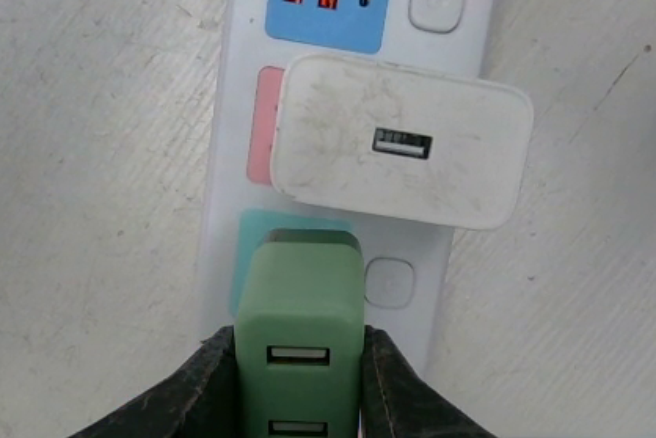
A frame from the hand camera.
Quick question, how long is the white charger? Measure in centimetres. Roughly is fine.
5
would the white charger be more than 1.3 cm across
(yes/no)
Yes
Find the depth of the green USB plug. Measure in centimetres. Roughly is fine.
12
Please tell me the depth of the white charger as seen from the camera. Measure in centimetres. Roughly is fine.
13
